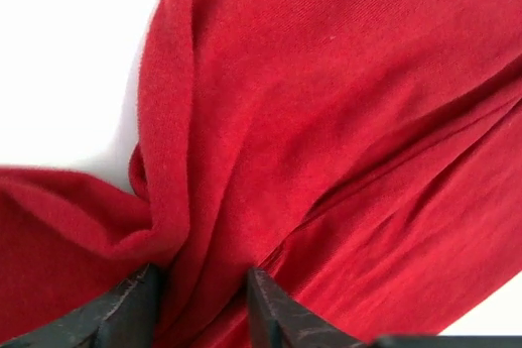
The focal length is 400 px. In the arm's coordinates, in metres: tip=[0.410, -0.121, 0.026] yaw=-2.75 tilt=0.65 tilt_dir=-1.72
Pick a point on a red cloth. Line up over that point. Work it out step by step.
Red cloth: at (344, 136)
Going straight down, the gripper lands at: (200, 275)
Error right in the image ≈ 0.054 m
Error up in the image ≈ 0.050 m
Image right, in the arm's axes = (cos(yaw), sin(yaw)) = (cos(-2.75), sin(-2.75)) = (-0.924, -0.382)
Image up, in the arm's axes = (-sin(yaw), cos(yaw)) = (0.382, -0.924)
Move = error right × image right + error up × image up = 0.054 × (-0.924, -0.382) + 0.050 × (0.382, -0.924) = (-0.031, -0.067) m
Target = tip + move = (0.410, -0.121) + (-0.031, -0.067) = (0.379, -0.188) m
Distance to move = √((-0.031)² + (-0.067)²) = 0.074 m
Lined up before moving (within 0.02 m)? 0.074 ≥ 0.02, so no
